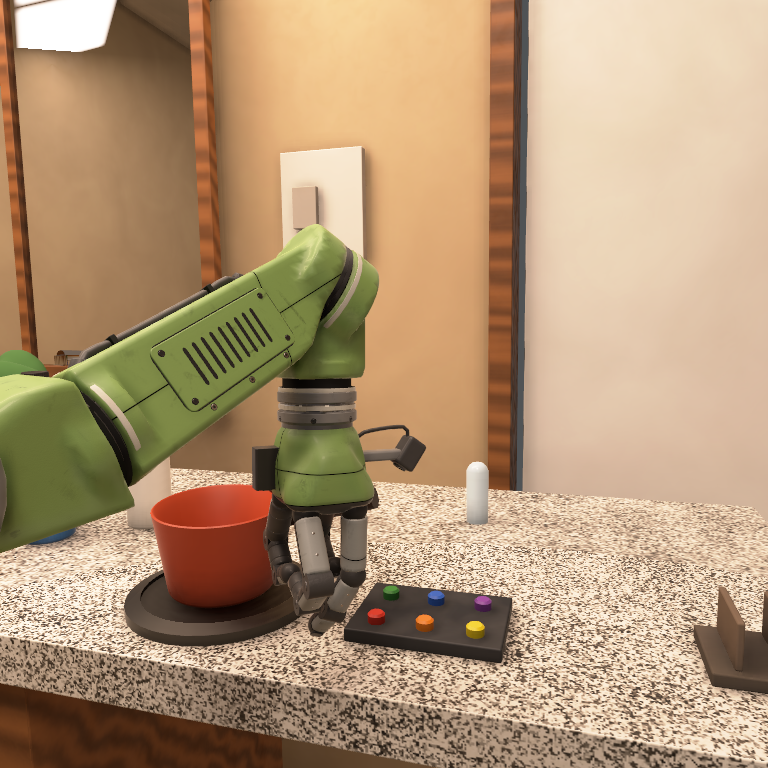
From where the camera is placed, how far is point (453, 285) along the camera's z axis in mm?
1213

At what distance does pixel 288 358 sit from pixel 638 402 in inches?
33.18

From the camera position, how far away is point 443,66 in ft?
3.839

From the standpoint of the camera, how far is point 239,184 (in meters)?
1.312

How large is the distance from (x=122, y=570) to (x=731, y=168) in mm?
1051

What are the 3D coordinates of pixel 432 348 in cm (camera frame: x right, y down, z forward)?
(9.4, -6.9, 123.9)

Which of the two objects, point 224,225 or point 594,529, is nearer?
point 594,529

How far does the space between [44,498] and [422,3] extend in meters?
1.175

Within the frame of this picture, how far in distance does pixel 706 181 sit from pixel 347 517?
88.5cm

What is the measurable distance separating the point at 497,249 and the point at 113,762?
35.95 inches

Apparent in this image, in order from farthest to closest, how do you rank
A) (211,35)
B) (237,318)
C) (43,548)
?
1. (211,35)
2. (43,548)
3. (237,318)

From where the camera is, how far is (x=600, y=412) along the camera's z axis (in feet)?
3.636

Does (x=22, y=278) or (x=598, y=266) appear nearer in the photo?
(x=598, y=266)

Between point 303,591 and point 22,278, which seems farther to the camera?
point 22,278

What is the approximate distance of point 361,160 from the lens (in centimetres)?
121.4

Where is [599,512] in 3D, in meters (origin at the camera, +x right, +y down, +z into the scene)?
(0.308, 0.184, 0.913)

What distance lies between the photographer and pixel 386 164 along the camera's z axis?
122.1 cm

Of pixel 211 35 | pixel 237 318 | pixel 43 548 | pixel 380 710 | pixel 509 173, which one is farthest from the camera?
pixel 211 35

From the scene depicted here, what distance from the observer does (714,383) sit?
41.41 inches

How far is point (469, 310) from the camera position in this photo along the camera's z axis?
3.971ft

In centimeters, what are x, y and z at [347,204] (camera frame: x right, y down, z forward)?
(-7.1, -34.7, 123.2)

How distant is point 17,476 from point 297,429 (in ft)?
0.679

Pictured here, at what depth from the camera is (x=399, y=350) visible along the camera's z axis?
1.259m
